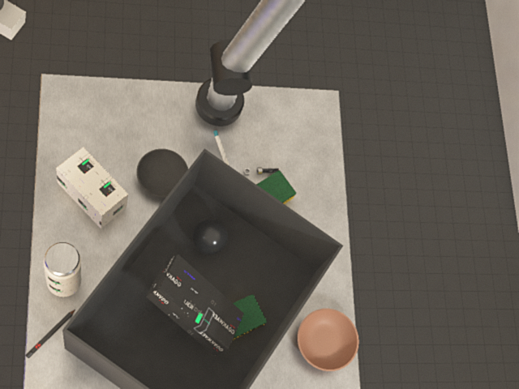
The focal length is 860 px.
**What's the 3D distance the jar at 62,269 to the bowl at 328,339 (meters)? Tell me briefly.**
Roughly 0.5 m in a straight line.

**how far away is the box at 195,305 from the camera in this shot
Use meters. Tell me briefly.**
Estimated at 1.5 m.

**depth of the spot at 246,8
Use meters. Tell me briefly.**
Roughly 2.7 m.

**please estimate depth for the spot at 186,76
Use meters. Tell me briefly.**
2.6 m.

